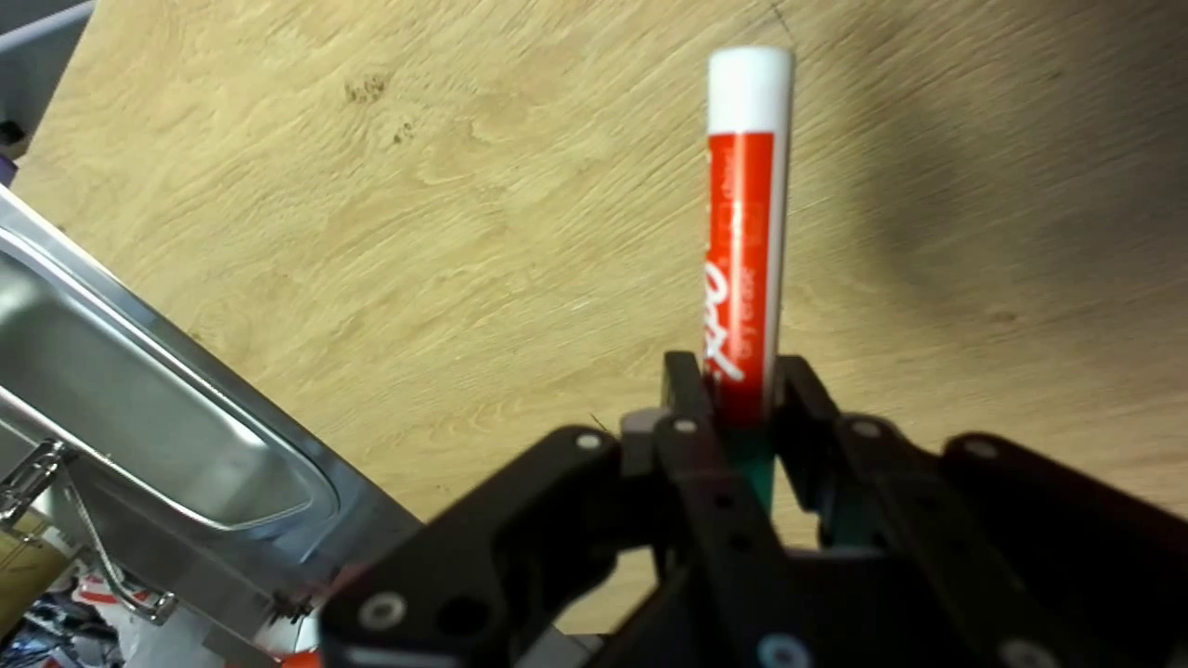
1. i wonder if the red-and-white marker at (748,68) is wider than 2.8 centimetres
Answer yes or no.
No
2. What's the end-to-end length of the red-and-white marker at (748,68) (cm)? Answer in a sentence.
At full length, the red-and-white marker at (748,68) measures close to 8.0 centimetres.
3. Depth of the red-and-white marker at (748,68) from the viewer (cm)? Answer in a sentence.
Along the camera's viewing axis, the red-and-white marker at (748,68) is 13.2 centimetres out.
